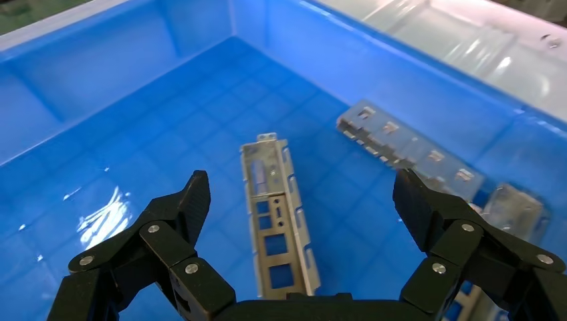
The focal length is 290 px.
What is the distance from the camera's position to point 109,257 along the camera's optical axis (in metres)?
0.09

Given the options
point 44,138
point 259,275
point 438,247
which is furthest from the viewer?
point 44,138

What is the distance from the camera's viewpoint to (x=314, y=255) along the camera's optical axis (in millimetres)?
200

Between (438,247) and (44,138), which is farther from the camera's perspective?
(44,138)

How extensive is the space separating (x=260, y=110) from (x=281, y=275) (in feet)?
0.51

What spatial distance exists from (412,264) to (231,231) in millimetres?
128

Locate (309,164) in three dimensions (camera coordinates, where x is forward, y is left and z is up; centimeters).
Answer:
(24.2, -2.1, -0.1)

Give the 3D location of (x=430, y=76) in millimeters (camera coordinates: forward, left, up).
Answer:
(211, -107, 64)

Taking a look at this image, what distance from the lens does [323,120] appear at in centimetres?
27.0

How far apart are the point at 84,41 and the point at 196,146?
126 millimetres

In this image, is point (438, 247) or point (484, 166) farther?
point (484, 166)

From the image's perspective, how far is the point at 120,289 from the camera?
0.10 meters

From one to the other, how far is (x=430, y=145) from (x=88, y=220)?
271 mm

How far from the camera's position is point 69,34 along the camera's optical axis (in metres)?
0.23

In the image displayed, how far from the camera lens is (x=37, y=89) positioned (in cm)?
23.7

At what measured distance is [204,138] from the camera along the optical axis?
0.26 meters

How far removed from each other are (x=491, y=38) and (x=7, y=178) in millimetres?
520

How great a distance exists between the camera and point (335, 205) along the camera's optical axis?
221 millimetres

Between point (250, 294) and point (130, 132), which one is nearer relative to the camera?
point (250, 294)

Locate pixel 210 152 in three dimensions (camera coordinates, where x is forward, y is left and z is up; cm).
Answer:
(25.1, 6.4, 1.0)

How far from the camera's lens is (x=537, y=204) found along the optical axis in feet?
0.67

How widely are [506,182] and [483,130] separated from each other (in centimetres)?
4.5

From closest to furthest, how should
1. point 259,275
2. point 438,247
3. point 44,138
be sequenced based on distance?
point 438,247 → point 259,275 → point 44,138
